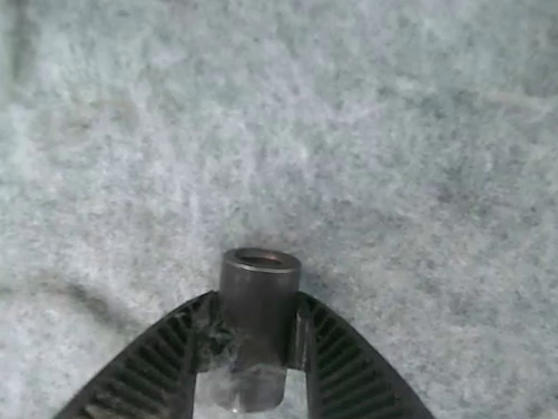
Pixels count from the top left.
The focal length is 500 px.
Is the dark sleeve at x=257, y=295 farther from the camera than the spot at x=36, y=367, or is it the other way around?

The spot at x=36, y=367.

